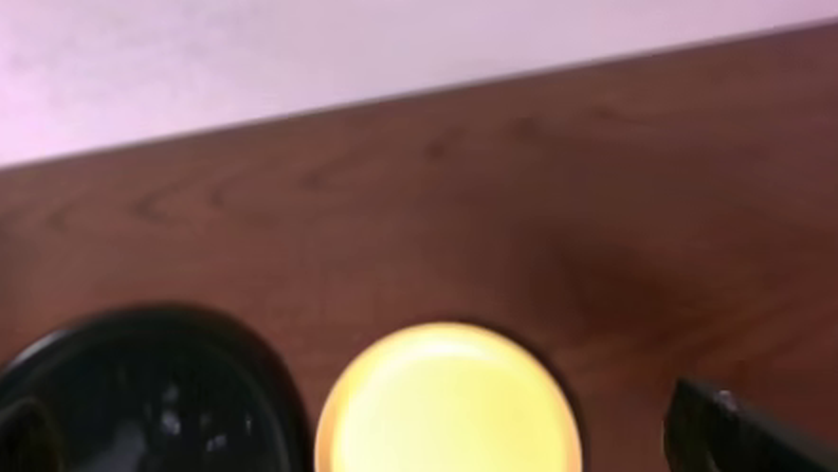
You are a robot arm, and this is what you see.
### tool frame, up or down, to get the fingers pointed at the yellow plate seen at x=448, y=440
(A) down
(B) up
A

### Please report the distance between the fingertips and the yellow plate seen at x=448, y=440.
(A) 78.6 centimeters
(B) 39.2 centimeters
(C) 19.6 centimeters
B

